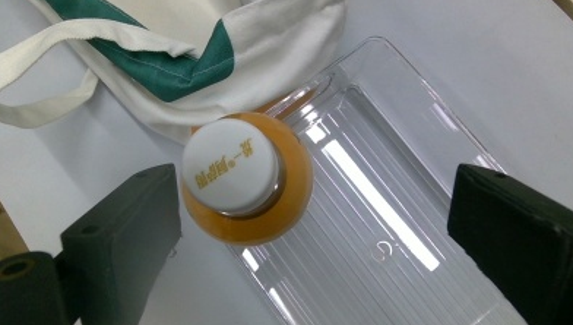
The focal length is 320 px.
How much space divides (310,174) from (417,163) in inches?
6.22

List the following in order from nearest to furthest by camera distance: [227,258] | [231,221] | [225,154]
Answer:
[225,154], [231,221], [227,258]

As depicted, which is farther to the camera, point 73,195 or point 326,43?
point 73,195

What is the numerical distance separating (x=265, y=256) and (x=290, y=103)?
0.13 metres

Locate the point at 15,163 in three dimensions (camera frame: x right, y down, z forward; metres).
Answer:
(-0.236, 0.001, 0.273)

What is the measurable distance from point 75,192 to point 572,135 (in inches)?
16.72

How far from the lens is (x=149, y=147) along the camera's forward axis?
0.892ft

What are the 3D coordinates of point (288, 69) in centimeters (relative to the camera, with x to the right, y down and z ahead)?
(0.1, -5.7, 19.5)

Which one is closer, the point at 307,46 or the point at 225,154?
the point at 225,154

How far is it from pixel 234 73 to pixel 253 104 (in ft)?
0.07

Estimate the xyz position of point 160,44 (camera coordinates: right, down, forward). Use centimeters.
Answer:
(-7.6, -7.1, 19.0)

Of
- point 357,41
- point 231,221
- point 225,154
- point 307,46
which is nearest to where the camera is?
point 225,154

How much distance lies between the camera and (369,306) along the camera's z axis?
25.1 cm

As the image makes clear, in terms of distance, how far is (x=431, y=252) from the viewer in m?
0.26

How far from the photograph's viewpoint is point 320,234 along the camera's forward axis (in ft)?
0.85

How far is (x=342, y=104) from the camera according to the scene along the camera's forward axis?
27.2cm

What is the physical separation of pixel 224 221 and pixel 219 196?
35 mm

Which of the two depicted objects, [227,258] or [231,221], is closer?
[231,221]

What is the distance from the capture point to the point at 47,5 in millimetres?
215

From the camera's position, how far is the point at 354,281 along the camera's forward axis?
25.4cm

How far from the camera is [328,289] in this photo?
0.25m

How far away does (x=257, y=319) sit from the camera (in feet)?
0.83

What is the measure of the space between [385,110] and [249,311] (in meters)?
0.20
